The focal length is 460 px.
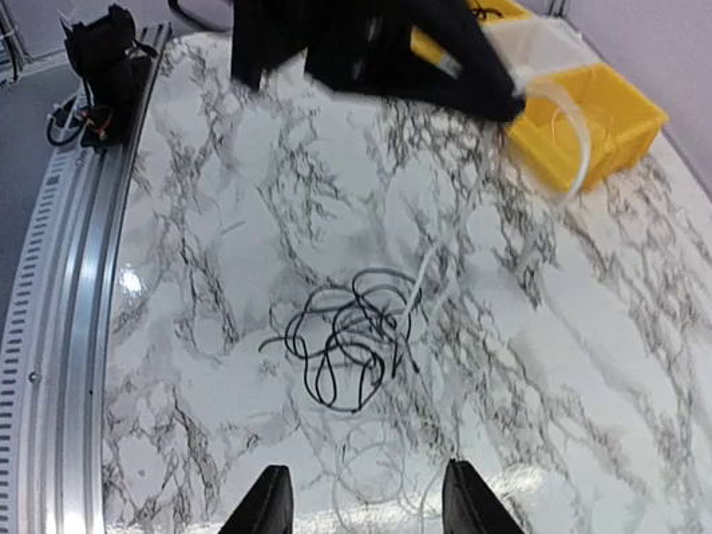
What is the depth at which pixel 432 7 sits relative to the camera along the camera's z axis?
14.2 centimetres

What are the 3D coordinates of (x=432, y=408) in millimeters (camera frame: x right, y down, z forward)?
(59, 110, 343)

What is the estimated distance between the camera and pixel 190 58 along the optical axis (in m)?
0.610

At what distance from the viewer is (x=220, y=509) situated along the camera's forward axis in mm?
297

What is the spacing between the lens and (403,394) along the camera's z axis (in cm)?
35.0

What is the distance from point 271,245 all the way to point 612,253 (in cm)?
34.3

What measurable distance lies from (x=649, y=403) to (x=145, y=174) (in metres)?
0.561

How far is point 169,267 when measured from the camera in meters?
0.411

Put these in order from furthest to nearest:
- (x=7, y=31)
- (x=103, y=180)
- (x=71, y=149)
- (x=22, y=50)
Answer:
(x=22, y=50)
(x=7, y=31)
(x=71, y=149)
(x=103, y=180)

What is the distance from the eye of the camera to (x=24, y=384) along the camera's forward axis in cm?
34.1

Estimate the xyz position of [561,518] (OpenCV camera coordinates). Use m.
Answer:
(0.154, 0.192, 0.292)

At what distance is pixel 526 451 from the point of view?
32.3cm

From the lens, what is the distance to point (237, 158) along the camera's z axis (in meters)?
0.488

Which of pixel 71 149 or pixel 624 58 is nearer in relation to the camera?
pixel 71 149

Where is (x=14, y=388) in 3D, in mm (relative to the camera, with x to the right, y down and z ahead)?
(-316, 115, 337)

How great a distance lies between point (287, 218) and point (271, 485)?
373mm

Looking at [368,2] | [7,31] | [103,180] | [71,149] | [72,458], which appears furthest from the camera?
[7,31]

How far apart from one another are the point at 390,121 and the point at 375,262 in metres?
0.201

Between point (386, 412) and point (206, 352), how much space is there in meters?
0.154

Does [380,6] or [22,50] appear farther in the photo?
[22,50]

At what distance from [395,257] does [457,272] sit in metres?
0.058

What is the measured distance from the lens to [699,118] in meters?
0.492
